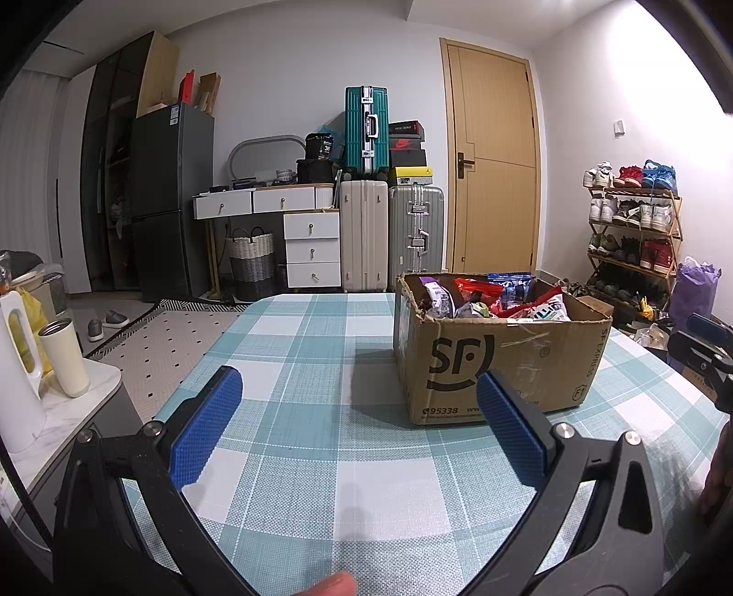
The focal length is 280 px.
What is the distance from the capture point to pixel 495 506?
5.29 inches

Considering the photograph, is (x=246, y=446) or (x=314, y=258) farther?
(x=314, y=258)

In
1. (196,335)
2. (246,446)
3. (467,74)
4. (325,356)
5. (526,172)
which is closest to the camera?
(246,446)

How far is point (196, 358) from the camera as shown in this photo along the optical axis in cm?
108.9

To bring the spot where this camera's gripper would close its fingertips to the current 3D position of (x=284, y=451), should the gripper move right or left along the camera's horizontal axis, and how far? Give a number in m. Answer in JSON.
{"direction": "left", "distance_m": 0.061}

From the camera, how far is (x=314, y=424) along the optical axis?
232 millimetres

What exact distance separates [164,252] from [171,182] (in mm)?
499

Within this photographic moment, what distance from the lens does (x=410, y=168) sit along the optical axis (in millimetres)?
1696

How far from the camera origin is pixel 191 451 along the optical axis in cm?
6.1

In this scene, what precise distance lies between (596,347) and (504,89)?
2679 millimetres

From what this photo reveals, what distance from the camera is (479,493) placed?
0.149 metres

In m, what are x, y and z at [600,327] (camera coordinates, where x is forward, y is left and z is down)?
(0.180, -0.214, 0.036)

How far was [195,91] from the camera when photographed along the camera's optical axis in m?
1.676

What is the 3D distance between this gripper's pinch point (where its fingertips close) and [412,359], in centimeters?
10.5

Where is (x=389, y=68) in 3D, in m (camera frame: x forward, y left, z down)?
(1.762, -0.240, -1.749)

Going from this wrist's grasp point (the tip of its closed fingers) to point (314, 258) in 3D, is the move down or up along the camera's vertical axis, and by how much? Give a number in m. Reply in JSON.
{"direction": "up", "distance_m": 0.211}

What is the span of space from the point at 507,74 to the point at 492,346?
284.1 centimetres

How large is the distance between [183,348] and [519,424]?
144.4 centimetres

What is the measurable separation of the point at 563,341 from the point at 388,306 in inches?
13.79

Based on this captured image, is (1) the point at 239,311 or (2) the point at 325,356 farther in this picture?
(1) the point at 239,311

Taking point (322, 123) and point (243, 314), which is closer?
point (243, 314)

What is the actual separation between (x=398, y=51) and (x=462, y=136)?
919mm

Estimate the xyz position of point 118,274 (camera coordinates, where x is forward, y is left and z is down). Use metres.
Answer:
(1.756, 2.051, -0.104)

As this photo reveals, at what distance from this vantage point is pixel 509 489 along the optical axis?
145 mm

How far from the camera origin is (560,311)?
0.224 meters

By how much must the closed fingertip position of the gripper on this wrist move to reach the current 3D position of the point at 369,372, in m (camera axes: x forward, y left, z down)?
(0.183, -0.012, 0.063)

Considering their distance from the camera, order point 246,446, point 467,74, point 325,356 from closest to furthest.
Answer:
point 246,446, point 325,356, point 467,74
